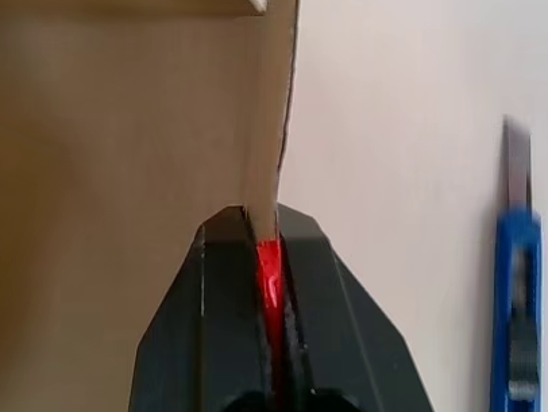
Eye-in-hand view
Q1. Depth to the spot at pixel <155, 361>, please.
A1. Looks like 6.0 cm.

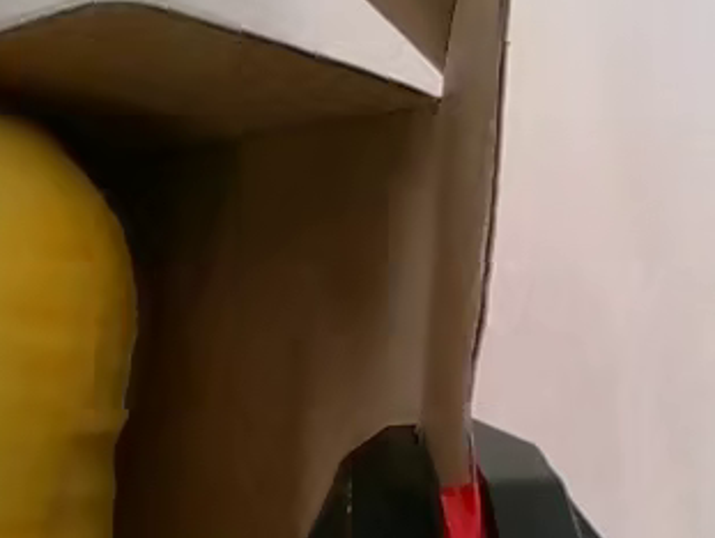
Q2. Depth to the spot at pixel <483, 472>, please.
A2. Looks like 7.2 cm.

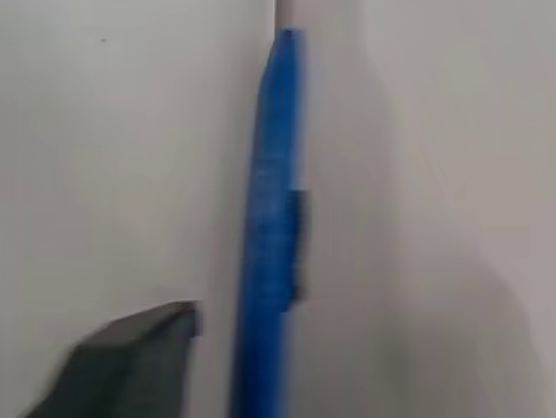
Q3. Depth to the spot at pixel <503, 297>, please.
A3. Looks like 11.8 cm.

